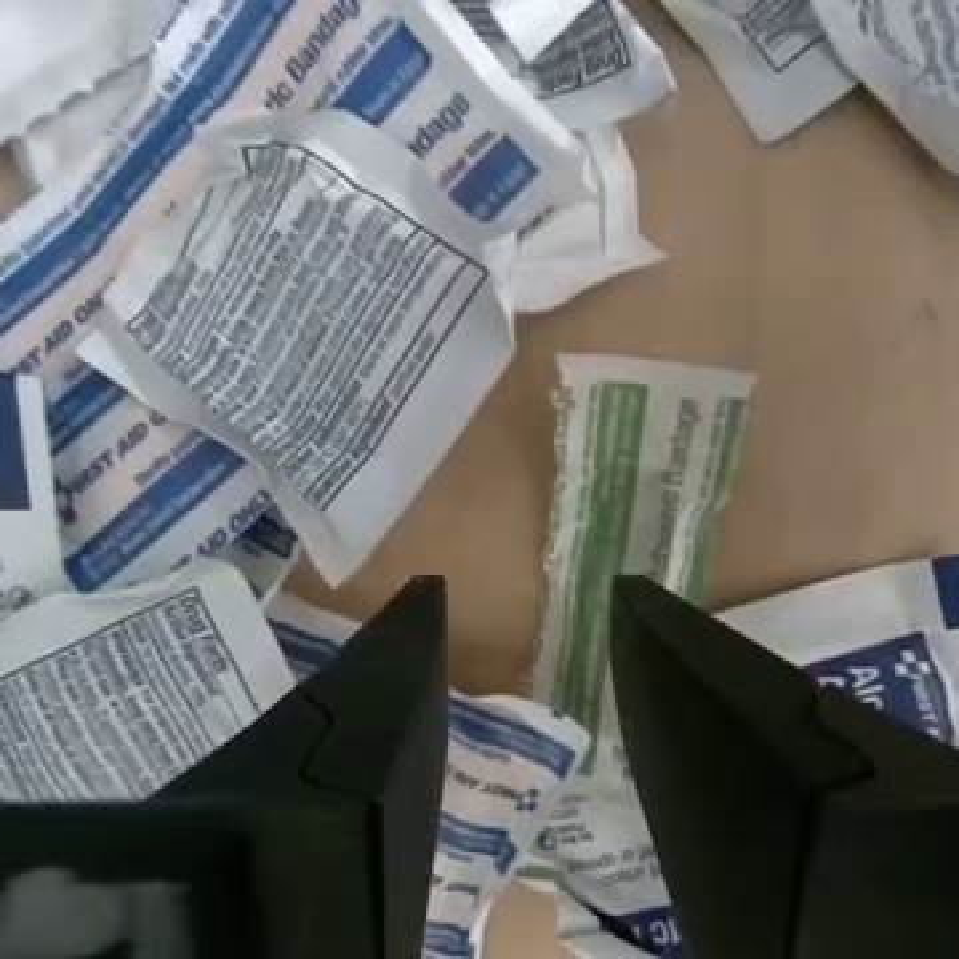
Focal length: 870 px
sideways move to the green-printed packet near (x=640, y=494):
right: 1.3 cm
